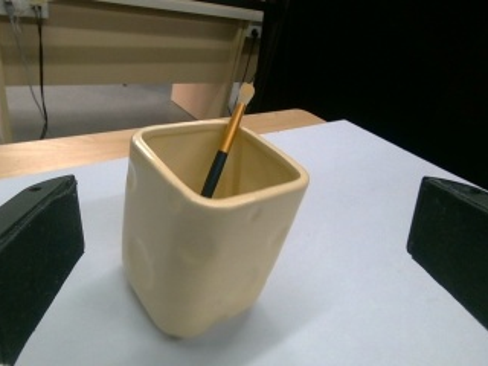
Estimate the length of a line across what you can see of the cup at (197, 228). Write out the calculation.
Actual span ~ 9.8 cm
Edges: (124, 223), (286, 235)
Apparent span = sqrt((286 - 124)**2 + (235 - 223)**2) = 162 px
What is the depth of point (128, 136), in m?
0.46
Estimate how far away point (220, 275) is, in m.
0.18
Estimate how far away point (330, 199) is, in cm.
39.0
